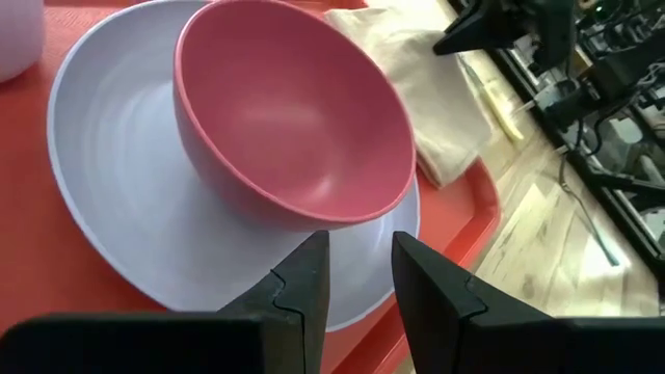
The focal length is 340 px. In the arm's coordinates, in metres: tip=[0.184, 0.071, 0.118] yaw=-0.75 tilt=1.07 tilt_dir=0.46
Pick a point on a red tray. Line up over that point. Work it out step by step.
Red tray: at (58, 278)
Where the gripper would land: (238, 323)
Error right in the picture ≈ -0.090 m
Error up in the picture ≈ 0.009 m
Picture right, in the arm's axes = (cos(yaw), sin(yaw)) = (cos(-0.75), sin(-0.75)) = (0.732, -0.682)
Picture up, in the arm's axes = (-sin(yaw), cos(yaw)) = (0.682, 0.732)
Move = error right * picture right + error up * picture up = -0.090 * (0.732, -0.682) + 0.009 * (0.682, 0.732) = (-0.060, 0.068) m
Goal = tip + move = (0.184, 0.071) + (-0.060, 0.068) = (0.124, 0.139) m
Length of the move = sqrt((-0.060)^2 + 0.068^2) = 0.091 m
Lined up to begin with (within 0.02 m)? 0.091 >= 0.02, so no
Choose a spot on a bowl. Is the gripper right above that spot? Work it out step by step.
Bowl: at (296, 136)
Where the gripper would land: (238, 323)
Error right in the picture ≈ 0.011 m
Error up in the picture ≈ 0.126 m
Picture right, in the arm's axes = (cos(yaw), sin(yaw)) = (cos(-0.75), sin(-0.75)) = (0.732, -0.682)
Picture up, in the arm's axes = (-sin(yaw), cos(yaw)) = (0.682, 0.732)
Move = error right * picture right + error up * picture up = 0.011 * (0.732, -0.682) + 0.126 * (0.682, 0.732) = (0.094, 0.085) m
Goal = tip + move = (0.184, 0.071) + (0.094, 0.085) = (0.278, 0.156) m
Length of the move = sqrt(0.094^2 + 0.085^2) = 0.127 m
Lined up (within 0.02 m)? 0.127 >= 0.02, so no
